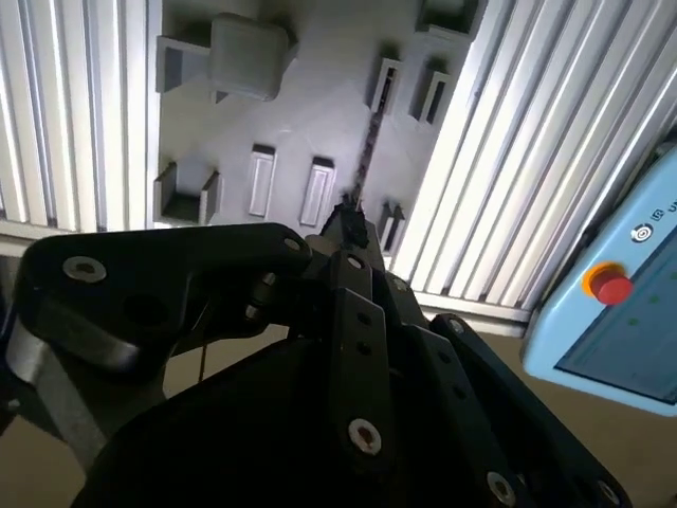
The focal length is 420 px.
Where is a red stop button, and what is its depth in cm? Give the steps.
Location: (609, 286)
Opposite edges: (597, 273), (624, 300)
Apparent size = √((624 − 597)² + (300 − 273)²) = 38 px
Actual size ≈ 3.1 cm
Depth = focal length × actual size ÷ apparent size = 420 × 3.1 ÷ 38 = 34.3 cm
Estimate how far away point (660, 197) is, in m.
0.33
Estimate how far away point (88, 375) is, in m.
0.07
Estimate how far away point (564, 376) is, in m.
0.42
